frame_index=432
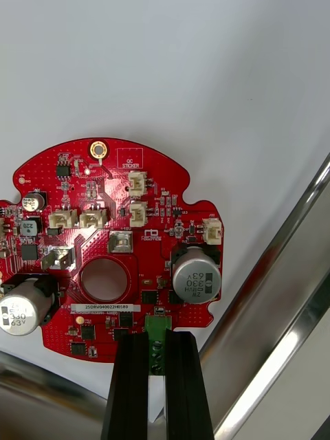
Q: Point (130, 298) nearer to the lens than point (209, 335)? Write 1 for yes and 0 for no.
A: 1
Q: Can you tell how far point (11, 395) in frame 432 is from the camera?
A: Around 0.119 m.
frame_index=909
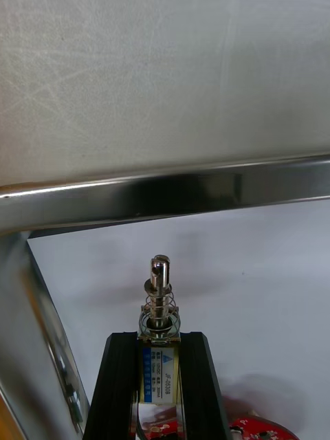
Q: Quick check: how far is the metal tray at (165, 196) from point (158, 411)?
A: Around 0.136 m.
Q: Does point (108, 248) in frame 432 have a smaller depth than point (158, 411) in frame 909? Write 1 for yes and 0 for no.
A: 1
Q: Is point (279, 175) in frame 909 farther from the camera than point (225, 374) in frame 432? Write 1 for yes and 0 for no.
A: 0
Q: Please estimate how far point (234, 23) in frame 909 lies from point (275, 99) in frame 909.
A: Around 0.026 m.
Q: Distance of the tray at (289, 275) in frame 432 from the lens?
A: Around 0.118 m.
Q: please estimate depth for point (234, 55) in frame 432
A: Around 0.114 m.
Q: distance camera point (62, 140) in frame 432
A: Around 0.111 m.
